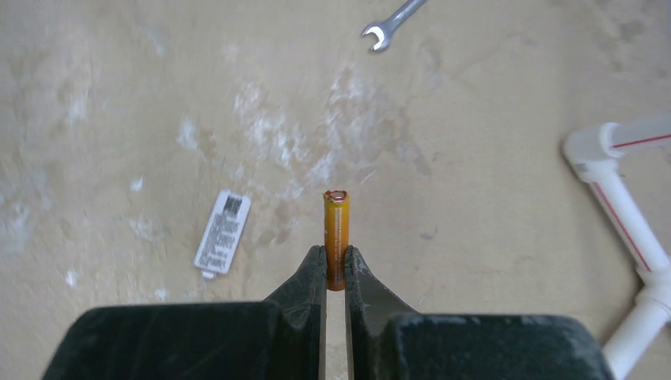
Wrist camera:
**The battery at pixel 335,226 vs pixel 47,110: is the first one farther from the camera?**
no

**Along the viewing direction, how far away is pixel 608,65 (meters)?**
0.386 meters

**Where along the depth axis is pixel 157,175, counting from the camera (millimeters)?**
238 millimeters

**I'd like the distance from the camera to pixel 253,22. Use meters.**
0.266 meters

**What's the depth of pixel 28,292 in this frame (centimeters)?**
21.1 centimeters

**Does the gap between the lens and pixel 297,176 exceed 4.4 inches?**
yes

